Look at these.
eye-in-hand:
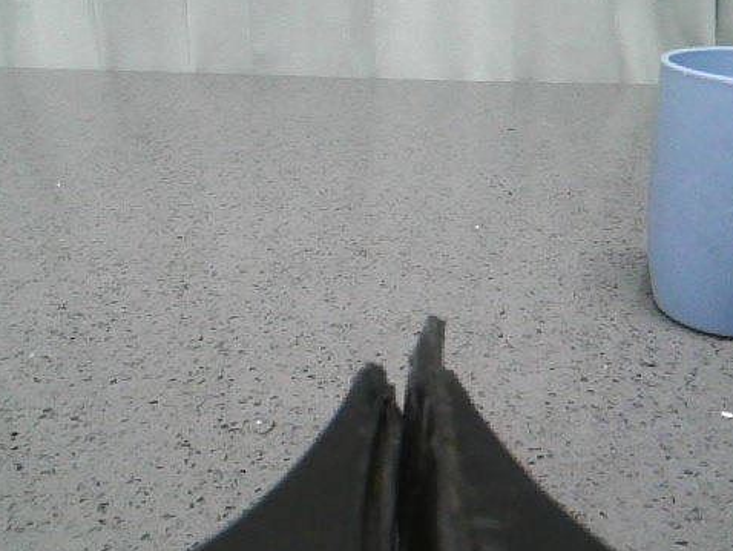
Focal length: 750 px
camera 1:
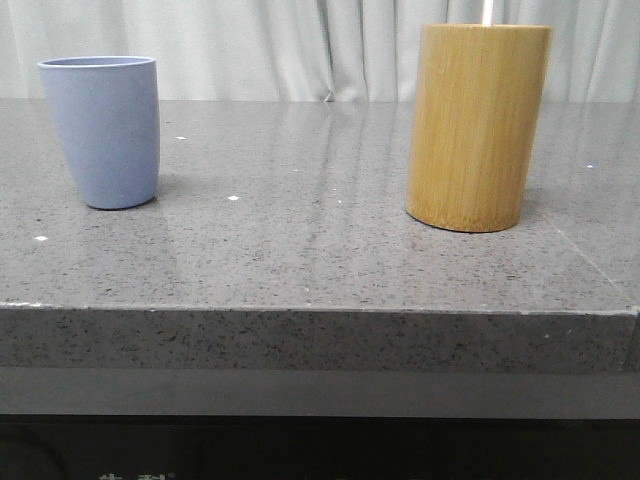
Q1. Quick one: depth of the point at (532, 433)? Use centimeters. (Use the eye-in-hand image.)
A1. ~24.7 cm.

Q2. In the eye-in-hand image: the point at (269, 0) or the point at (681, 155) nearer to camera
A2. The point at (681, 155).

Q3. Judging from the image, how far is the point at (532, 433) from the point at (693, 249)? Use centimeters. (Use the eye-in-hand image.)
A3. ~10.5 cm.

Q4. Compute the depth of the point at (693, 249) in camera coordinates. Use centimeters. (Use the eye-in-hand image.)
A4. ~28.9 cm.

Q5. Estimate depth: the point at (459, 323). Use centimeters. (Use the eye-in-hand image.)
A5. ~31.3 cm.

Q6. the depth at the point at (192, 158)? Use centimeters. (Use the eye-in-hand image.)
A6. ~51.5 cm.

